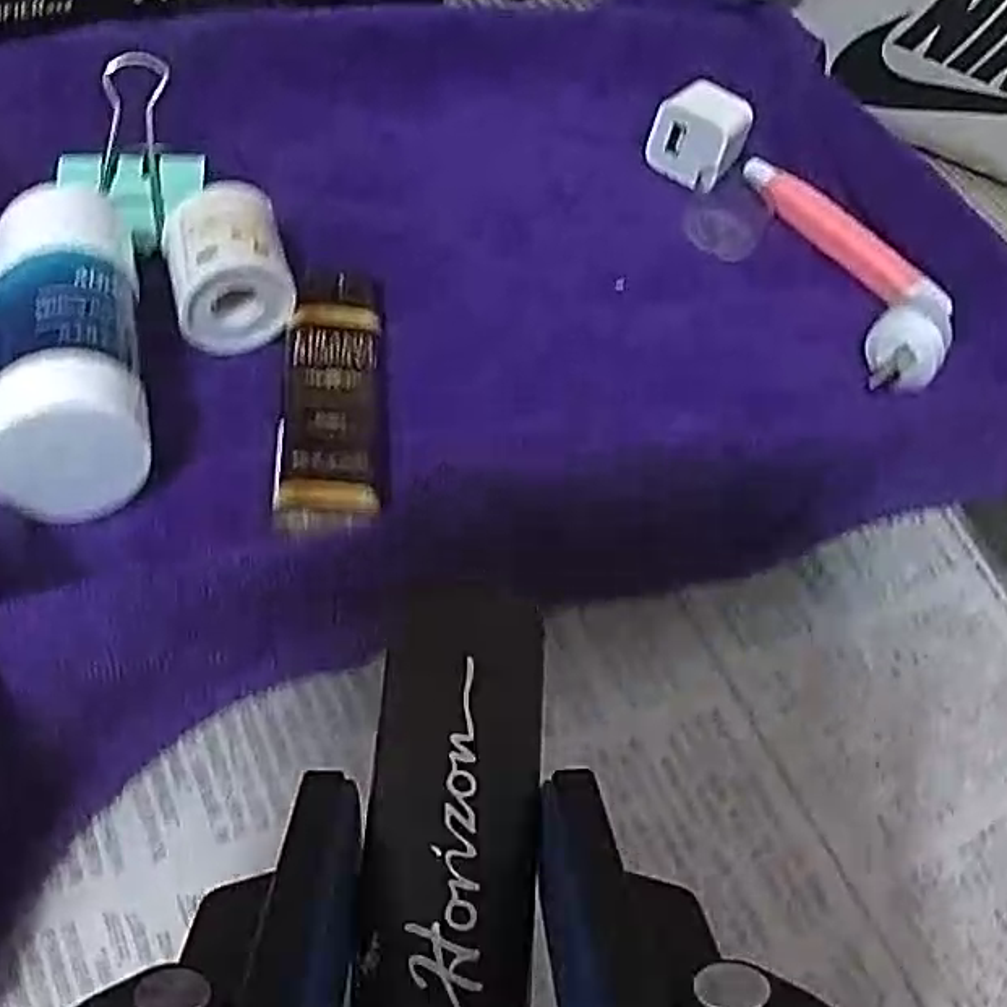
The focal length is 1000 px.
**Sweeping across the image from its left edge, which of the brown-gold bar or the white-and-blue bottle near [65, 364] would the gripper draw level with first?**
the white-and-blue bottle

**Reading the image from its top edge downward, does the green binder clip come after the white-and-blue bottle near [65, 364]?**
no

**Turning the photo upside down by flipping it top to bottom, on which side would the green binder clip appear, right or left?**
left

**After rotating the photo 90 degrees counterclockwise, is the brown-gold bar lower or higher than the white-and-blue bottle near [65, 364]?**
higher

